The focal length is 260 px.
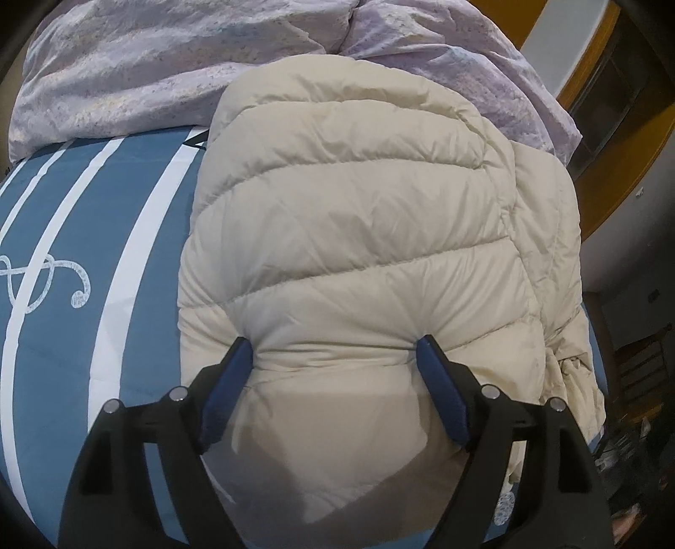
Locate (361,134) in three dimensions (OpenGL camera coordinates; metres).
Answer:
(0.011, 0.065, -0.106)

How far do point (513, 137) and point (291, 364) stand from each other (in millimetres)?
458

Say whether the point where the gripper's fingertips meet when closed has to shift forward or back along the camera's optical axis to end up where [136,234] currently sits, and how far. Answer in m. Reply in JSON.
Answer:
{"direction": "forward", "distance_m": 0.044}

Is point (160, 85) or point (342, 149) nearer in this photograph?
point (342, 149)

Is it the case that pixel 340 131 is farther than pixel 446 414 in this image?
Yes

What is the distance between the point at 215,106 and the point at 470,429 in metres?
0.385

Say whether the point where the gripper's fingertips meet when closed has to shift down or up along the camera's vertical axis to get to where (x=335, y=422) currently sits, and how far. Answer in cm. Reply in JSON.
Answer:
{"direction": "down", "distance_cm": 2.2}

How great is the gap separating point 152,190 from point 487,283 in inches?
11.48

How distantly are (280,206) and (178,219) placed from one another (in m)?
0.156

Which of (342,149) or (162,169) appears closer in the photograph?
(342,149)

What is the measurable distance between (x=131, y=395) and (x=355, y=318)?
0.502 ft

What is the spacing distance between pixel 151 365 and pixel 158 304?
0.045m

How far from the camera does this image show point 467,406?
2.73 inches

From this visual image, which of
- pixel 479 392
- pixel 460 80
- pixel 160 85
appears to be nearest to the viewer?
pixel 479 392

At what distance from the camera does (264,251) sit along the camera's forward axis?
0.099 meters

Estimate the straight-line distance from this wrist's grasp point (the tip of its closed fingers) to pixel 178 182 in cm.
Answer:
22.8

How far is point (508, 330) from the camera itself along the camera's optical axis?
4.39 inches

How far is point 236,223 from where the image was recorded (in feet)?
0.336

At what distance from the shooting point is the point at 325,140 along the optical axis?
0.343 ft

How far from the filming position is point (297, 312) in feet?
0.318

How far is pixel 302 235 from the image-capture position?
0.097 metres

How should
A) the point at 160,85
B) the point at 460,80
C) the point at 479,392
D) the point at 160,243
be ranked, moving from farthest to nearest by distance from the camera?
the point at 460,80
the point at 160,85
the point at 160,243
the point at 479,392

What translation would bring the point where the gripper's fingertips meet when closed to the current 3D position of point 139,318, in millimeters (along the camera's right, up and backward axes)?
(-140, 5, -13)

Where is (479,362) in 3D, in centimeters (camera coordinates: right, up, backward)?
(6.7, -4.1, -10.4)

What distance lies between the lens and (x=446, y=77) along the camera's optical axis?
25.8cm

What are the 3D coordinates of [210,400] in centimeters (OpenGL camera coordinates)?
(-4.0, -4.0, -6.9)

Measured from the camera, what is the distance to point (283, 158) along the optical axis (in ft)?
0.343
